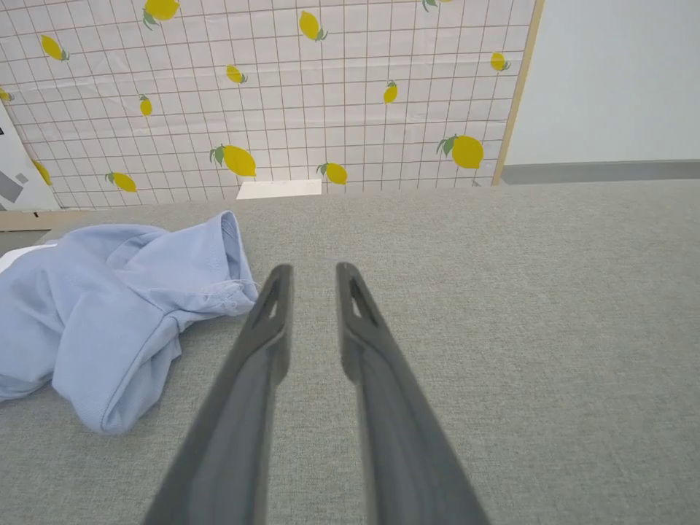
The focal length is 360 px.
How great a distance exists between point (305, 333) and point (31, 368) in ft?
0.575

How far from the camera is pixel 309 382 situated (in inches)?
9.15

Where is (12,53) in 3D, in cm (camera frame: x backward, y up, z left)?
(-66.9, 47.8, 76.4)

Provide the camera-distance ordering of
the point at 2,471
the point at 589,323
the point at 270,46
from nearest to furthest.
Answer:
the point at 2,471 → the point at 589,323 → the point at 270,46

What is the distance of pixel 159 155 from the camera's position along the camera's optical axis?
86.1cm

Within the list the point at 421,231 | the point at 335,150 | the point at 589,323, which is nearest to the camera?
the point at 589,323

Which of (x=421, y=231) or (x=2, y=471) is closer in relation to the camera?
(x=2, y=471)

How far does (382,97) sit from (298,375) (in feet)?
2.479

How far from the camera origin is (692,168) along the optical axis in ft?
3.968

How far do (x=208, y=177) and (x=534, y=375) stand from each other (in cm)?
88.7

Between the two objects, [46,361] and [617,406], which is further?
[617,406]

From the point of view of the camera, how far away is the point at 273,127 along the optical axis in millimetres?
843

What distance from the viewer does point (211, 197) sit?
37.39 inches

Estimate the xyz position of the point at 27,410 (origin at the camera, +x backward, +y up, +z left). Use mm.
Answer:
(-211, -102, 218)

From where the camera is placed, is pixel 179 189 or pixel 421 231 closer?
pixel 421 231

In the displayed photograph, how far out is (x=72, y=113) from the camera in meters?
0.767

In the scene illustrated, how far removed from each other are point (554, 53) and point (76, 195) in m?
1.363

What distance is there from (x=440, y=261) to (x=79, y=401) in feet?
0.917

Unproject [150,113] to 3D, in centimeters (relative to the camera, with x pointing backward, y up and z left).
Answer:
(-79.0, 36.5, 48.3)

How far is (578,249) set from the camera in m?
0.345

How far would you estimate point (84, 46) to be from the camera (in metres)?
0.682

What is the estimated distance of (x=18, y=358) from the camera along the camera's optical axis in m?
0.188

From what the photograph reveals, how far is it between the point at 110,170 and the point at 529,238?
992mm
